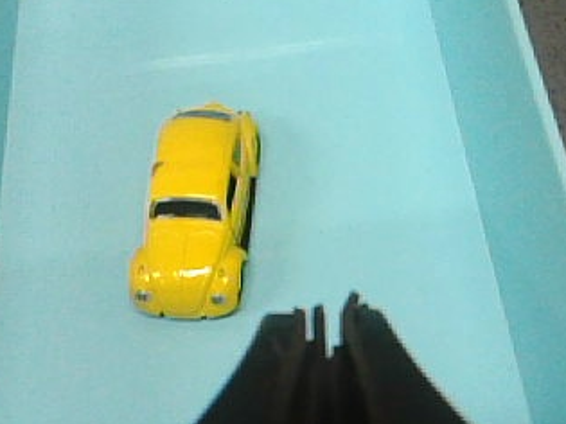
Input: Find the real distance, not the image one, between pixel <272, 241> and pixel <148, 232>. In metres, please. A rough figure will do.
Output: About 0.06 metres.
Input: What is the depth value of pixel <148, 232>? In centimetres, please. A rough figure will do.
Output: Close to 37 centimetres.
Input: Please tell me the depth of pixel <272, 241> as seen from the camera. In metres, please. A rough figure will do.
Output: I'd say 0.40 metres.
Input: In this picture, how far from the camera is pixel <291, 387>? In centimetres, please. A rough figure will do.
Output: 10 centimetres.
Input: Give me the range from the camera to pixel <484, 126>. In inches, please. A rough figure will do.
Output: That's 15 inches.
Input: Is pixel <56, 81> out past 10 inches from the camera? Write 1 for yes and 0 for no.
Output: 1
